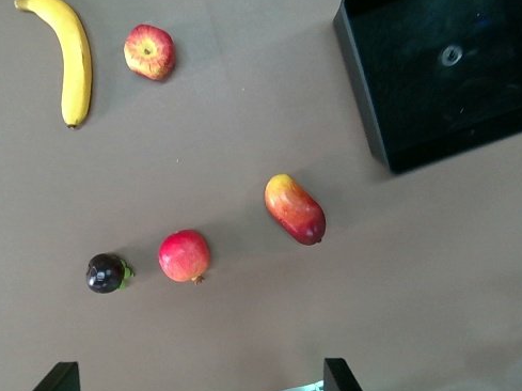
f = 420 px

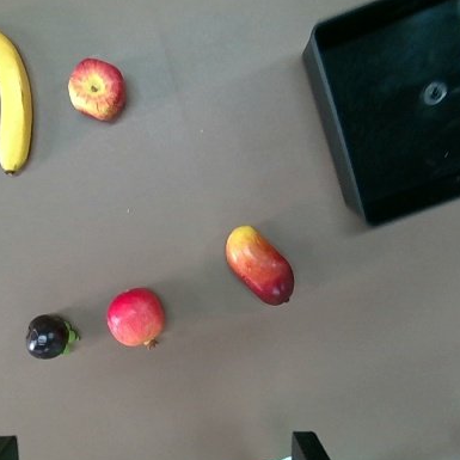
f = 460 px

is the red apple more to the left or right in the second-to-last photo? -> Left
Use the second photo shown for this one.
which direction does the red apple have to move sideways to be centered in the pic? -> Right
